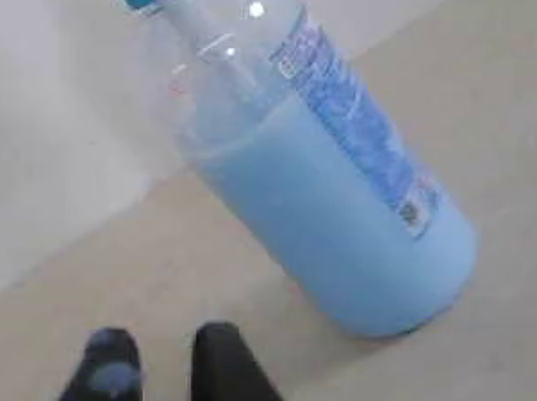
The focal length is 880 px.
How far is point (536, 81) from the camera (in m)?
0.52
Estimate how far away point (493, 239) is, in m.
0.44
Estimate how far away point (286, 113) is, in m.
0.36
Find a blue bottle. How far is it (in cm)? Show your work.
Position in the image: (280, 127)
Endpoints: (180, 145), (320, 29)
Span in the image = sqrt((320 - 180)^2 + (145 - 29)^2) = 182 px
Physical span ≈ 7.7 cm
Distance = focal length * physical span / span in the image = 880 * 7.7 / 182 = 37.2 cm
